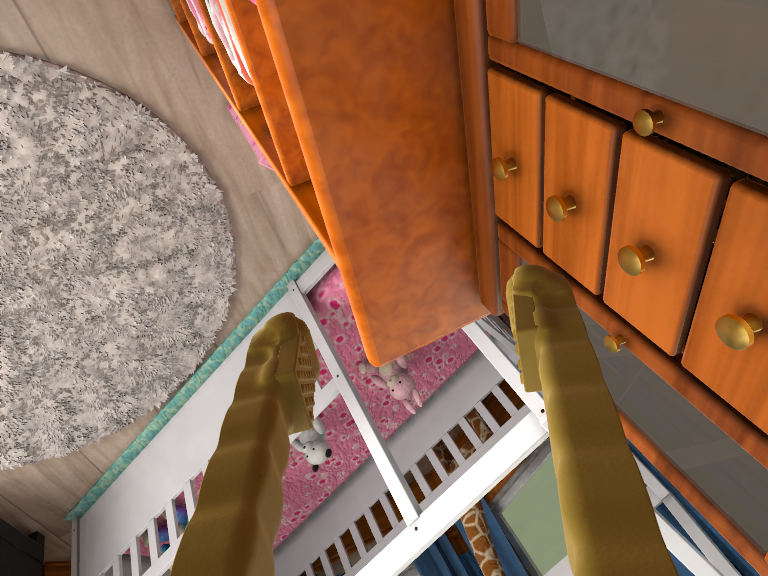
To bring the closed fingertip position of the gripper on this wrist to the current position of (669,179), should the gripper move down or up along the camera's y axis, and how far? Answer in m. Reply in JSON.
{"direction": "up", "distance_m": 0.056}

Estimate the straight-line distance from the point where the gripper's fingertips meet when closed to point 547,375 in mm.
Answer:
65

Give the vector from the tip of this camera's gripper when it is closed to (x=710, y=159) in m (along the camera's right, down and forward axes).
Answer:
(0.119, -0.063, 0.037)

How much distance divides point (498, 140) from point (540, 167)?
0.126ft

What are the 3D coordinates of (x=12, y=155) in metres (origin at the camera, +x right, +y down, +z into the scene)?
(-1.018, -0.363, 1.474)

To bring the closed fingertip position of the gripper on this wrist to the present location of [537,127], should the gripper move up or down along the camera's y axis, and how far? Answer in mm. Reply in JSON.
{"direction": "up", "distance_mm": 96}

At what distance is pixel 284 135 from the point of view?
60.2cm

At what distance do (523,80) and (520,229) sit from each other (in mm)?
95

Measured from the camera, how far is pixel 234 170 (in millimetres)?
1771

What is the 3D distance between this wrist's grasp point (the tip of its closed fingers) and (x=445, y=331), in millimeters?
291

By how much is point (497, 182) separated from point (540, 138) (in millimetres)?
62

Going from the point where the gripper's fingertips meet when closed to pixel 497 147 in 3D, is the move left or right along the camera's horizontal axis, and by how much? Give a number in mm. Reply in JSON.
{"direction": "right", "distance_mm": 61}

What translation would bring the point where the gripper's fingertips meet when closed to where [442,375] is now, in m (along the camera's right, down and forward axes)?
(0.267, 0.399, 2.361)

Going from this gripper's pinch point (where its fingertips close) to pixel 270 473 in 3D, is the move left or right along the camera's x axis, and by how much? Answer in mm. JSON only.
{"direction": "left", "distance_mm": 31}

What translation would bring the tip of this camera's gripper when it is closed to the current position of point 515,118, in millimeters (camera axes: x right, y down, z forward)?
(64, -106, 122)

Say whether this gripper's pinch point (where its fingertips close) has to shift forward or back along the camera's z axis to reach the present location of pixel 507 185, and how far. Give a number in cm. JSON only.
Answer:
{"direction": "forward", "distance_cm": 16.1}

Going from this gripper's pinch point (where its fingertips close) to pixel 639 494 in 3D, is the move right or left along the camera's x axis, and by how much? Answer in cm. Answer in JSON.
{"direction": "right", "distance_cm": 2.8}

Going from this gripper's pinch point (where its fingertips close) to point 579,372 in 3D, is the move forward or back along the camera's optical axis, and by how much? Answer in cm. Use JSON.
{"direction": "back", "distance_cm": 6.2}

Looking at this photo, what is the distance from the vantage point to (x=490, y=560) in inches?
88.95

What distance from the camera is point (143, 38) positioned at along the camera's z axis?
1460 millimetres
